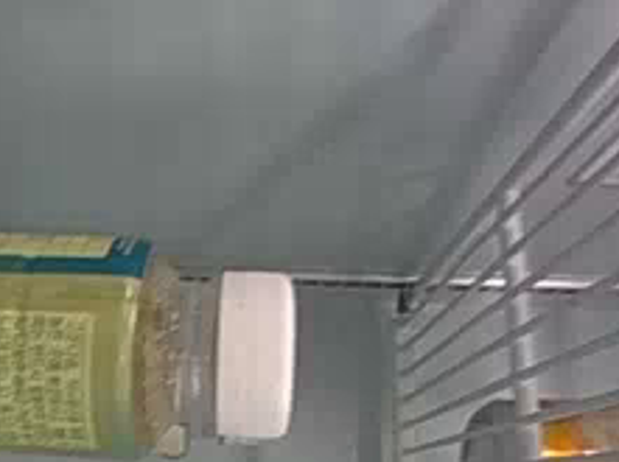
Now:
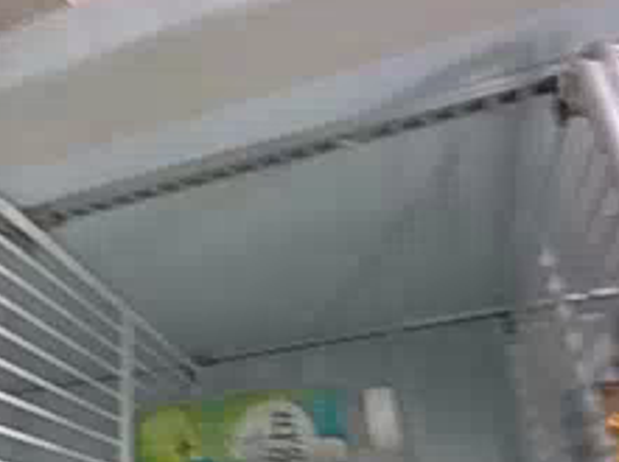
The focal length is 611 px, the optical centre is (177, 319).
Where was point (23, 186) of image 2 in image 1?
out of view
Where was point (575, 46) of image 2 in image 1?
out of view
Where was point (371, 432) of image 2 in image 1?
[223, 418]
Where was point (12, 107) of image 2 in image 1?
out of view
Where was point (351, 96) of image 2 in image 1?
out of view
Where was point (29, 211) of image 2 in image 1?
out of view
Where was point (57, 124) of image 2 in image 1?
out of view
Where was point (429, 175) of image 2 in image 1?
[411, 36]
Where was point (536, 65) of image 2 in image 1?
out of view
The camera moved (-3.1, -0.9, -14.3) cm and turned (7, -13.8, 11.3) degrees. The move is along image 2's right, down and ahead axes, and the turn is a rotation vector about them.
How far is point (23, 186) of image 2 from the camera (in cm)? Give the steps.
In image 1: out of view, so can't triangulate
Estimated depth ≈ 32.9 cm
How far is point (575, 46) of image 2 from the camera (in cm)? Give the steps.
In image 1: out of view, so can't triangulate
Estimated depth ≈ 25.6 cm
